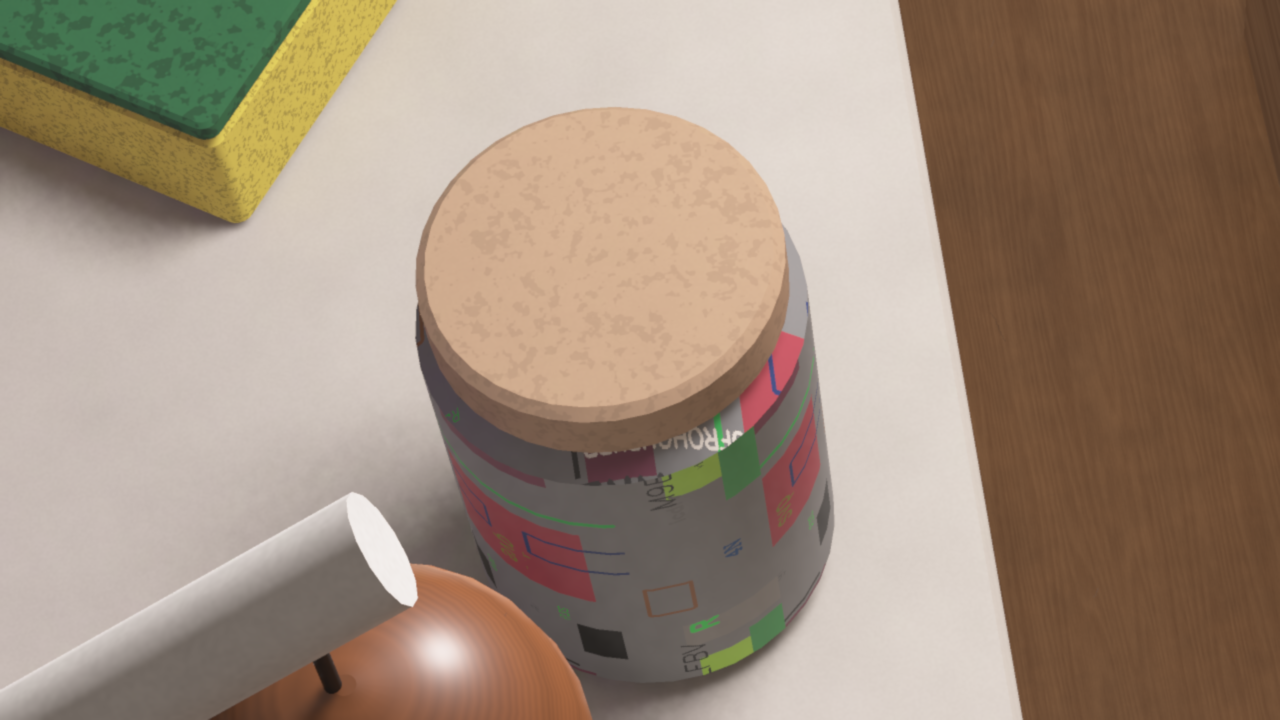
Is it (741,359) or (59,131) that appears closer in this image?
(741,359)

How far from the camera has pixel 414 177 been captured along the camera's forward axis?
0.78m

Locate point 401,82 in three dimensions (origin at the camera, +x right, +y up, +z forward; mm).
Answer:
(-54, 63, 795)

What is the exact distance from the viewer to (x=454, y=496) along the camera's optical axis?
73.8cm

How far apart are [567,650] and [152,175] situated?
6.15 inches

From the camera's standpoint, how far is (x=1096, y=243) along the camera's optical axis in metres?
1.87

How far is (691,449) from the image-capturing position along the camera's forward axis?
634mm

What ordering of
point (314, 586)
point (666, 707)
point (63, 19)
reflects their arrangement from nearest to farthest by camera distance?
1. point (314, 586)
2. point (666, 707)
3. point (63, 19)

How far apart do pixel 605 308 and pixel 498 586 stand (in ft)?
0.31

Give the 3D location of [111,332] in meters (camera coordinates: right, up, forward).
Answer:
(-0.116, 0.006, 0.769)

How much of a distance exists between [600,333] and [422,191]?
0.16 metres

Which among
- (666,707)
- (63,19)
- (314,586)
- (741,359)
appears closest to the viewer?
(314,586)

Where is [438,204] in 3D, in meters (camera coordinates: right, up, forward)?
(-0.037, 0.029, 0.646)

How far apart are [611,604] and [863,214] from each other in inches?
5.10

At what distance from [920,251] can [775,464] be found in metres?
0.12

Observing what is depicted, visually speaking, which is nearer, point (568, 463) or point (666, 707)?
point (568, 463)

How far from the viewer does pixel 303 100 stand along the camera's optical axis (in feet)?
2.56

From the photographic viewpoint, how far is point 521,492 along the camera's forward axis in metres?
0.65

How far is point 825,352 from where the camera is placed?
74.7cm

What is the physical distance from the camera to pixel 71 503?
74.7 centimetres

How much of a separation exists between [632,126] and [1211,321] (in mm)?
1226

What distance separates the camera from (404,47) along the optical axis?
800 mm

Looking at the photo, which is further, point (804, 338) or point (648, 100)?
point (648, 100)
